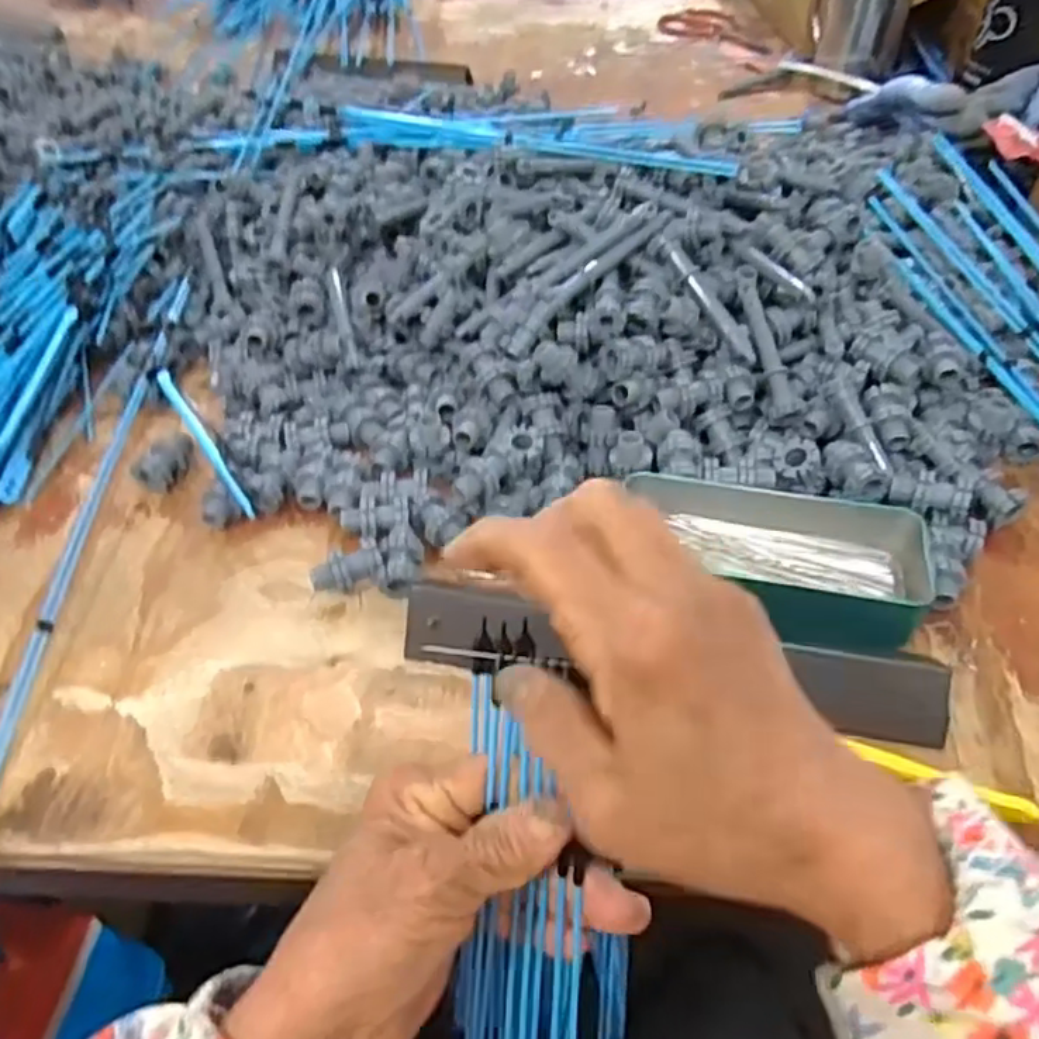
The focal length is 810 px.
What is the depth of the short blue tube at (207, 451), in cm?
47.8
